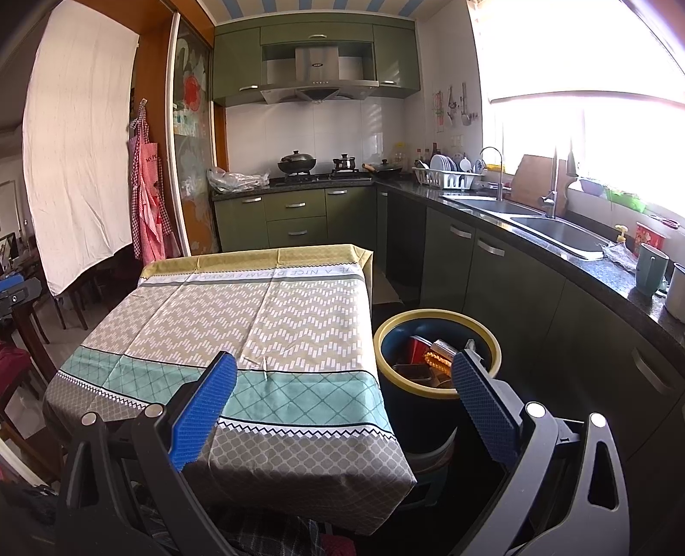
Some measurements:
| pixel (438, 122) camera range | 1.760 m |
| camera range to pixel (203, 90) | 1.458 m |
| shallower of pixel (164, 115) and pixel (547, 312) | pixel (547, 312) |
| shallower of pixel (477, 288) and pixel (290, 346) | pixel (290, 346) |
